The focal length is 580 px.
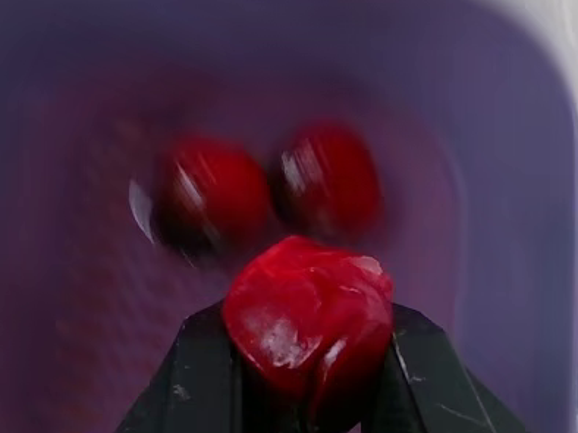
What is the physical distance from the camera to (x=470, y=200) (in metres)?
0.19

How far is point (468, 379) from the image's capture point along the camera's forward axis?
0.223 ft

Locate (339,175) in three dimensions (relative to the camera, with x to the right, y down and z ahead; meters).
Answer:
(0.014, -0.012, 0.168)

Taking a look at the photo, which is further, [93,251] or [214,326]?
[93,251]

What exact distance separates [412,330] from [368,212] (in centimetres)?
9.9

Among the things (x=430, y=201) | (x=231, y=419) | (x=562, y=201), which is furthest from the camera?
(x=430, y=201)

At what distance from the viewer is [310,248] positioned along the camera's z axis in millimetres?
81

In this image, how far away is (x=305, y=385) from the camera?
0.07 metres

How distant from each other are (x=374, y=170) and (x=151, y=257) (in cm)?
7.4

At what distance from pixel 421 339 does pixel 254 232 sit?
0.319 feet

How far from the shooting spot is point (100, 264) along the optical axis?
0.18 meters

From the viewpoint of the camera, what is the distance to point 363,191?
17.1 cm

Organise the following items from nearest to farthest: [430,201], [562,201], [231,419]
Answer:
[231,419] → [562,201] → [430,201]

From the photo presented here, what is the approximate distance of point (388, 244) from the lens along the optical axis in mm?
185

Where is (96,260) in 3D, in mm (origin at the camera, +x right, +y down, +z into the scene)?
(-62, 14, 178)

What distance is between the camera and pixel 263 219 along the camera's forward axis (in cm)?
17.0

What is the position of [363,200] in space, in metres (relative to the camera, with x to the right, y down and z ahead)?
(0.021, -0.004, 0.171)

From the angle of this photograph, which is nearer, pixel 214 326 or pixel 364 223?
pixel 214 326

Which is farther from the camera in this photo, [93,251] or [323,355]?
[93,251]

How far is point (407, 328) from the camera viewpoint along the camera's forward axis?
0.253 ft

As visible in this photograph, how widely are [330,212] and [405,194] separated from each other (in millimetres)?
32

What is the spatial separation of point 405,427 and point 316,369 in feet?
0.04
